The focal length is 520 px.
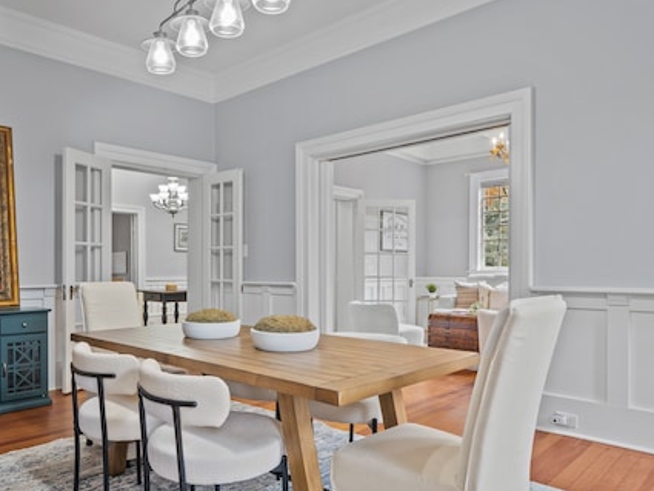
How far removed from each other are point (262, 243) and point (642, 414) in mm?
3284

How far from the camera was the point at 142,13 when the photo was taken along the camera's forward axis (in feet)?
13.4

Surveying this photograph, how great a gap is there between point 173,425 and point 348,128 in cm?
328

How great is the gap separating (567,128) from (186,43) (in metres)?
2.32

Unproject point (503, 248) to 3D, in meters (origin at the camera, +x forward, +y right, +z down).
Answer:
(7.96, 2.55, 0.06)

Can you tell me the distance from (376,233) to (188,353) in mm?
5566

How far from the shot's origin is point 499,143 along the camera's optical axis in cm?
630

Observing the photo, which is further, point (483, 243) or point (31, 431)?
point (483, 243)

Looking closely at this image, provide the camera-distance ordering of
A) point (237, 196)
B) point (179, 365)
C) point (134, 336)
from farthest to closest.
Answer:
point (237, 196)
point (134, 336)
point (179, 365)

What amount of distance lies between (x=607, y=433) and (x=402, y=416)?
1654mm

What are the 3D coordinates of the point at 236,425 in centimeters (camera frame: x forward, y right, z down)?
(188, -34, 67)

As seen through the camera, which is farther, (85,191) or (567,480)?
(85,191)

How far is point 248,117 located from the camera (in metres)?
5.25

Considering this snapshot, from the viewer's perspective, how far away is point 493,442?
1.42 metres

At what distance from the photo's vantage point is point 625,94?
3217 mm

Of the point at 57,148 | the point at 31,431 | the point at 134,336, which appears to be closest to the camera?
the point at 134,336

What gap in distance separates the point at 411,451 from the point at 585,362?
6.99 feet

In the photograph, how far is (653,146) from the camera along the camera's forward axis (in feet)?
10.3

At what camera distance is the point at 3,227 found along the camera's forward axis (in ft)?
12.6

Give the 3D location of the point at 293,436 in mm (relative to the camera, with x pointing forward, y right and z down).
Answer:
(1652, -112, 619)

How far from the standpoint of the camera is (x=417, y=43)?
4.08 meters

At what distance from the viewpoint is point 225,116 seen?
547cm
